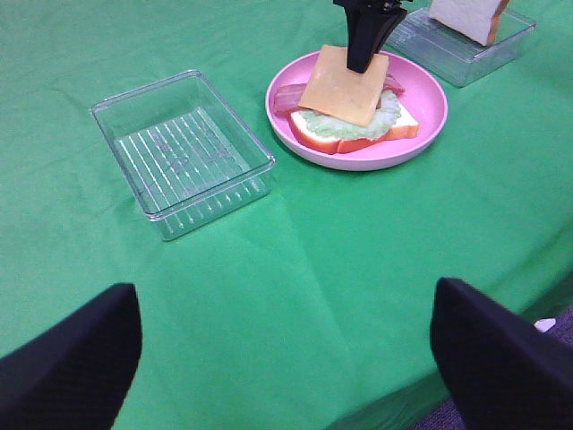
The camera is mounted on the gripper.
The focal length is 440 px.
Report the distance the cheese square @ x=343, y=93 lies ahead of the fingertips along the gripper's heading. Measure in cm. Answer: 42.2 centimetres
the reddish bacon strip @ x=287, y=96 less than 86 centimetres from the end effector fingertips Answer: Yes
does the gripper need to shift left to line up with the cheese square @ x=343, y=93 Answer: No
